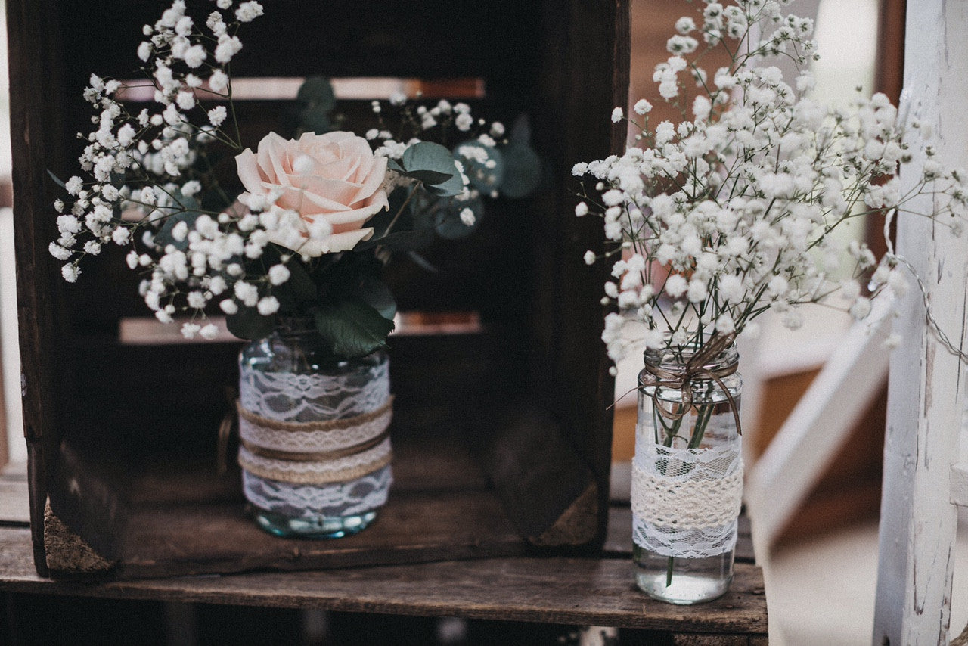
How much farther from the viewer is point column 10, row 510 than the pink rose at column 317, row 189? Roughly 12.9 centimeters.
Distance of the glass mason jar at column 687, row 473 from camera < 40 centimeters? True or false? False.
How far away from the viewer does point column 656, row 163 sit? Roughly 71.7 centimeters.
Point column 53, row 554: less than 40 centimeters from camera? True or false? False.
